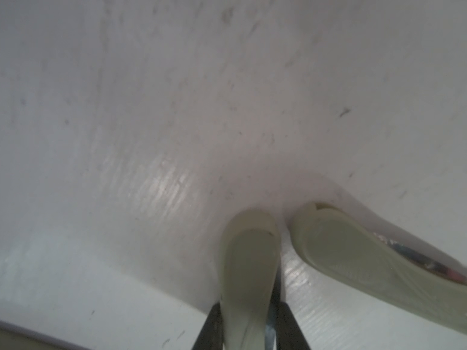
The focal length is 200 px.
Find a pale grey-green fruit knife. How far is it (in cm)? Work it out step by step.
Location: (393, 273)
Edge pixels: (377, 297), (404, 246)
Size in pixels = √((404 − 377)² + (297 − 246)²) = 58 px
Actual size ≈ 2.2 cm
Depth = focal length × actual size ÷ size in pixels = 200 × 2.2 ÷ 58 = 7.6 cm
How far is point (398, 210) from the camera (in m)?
0.075
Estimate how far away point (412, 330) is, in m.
0.099
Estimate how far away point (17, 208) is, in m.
0.071
